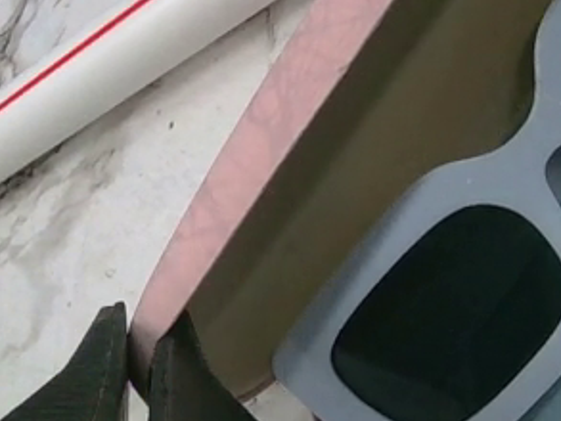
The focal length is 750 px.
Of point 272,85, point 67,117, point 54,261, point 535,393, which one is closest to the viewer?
point 272,85

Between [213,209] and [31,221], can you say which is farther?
[31,221]

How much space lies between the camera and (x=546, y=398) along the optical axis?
0.509ft

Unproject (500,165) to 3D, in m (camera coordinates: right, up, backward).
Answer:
(0.041, 0.008, -0.148)

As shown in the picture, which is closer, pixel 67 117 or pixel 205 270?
pixel 205 270

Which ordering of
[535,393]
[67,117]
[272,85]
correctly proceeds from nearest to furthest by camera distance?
[272,85] → [535,393] → [67,117]

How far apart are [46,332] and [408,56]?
0.17m

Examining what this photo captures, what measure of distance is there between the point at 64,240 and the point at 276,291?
0.12 m

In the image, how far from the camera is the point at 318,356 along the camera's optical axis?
162mm

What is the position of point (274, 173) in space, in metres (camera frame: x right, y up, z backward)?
(-0.001, 0.006, -0.118)

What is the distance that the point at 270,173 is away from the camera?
0.385 ft

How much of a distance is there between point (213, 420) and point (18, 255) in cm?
18.7

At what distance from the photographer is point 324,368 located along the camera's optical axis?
162mm

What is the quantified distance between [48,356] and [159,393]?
0.528 ft

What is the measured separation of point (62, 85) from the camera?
216mm

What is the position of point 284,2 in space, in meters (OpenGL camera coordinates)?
(0.001, 0.058, -0.215)

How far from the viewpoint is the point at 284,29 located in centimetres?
21.4

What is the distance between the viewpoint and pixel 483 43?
0.461ft

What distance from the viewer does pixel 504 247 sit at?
151 mm

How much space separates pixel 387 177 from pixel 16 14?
0.595 ft

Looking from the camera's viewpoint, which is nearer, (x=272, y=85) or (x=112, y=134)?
(x=272, y=85)

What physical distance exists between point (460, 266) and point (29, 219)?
6.26 inches

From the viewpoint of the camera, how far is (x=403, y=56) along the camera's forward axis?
128 millimetres
